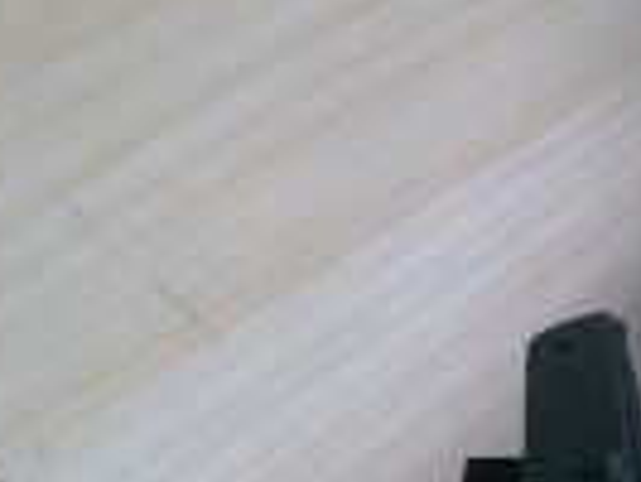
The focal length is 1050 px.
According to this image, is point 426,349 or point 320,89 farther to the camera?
point 320,89

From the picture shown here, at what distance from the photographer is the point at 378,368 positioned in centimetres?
18.8

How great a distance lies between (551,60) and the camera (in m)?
0.236

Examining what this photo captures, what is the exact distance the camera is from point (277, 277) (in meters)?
0.203

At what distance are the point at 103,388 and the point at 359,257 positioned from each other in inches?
2.01

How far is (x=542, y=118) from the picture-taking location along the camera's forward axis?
0.224m

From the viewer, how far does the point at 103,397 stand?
0.189m

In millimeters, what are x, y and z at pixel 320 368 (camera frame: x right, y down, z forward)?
(0, 23, 189)

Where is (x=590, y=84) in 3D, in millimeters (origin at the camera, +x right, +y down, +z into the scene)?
(60, -35, 230)

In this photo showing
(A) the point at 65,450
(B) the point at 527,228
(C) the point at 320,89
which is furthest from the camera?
(C) the point at 320,89

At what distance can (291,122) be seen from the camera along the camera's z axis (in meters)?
0.229

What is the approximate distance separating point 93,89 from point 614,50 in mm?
113

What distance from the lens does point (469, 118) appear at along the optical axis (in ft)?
0.741

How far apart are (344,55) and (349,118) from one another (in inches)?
0.77

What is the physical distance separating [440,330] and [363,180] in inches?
1.56

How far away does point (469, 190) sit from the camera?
21.3cm

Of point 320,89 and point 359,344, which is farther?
point 320,89

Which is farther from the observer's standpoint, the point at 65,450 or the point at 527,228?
the point at 527,228

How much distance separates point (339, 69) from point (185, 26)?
37mm

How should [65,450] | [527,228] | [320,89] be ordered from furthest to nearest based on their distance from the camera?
[320,89]
[527,228]
[65,450]

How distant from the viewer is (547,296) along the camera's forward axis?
0.639 ft

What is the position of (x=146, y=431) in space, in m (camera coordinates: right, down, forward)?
(-0.028, 0.032, 0.184)

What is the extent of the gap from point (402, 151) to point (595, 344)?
0.427ft
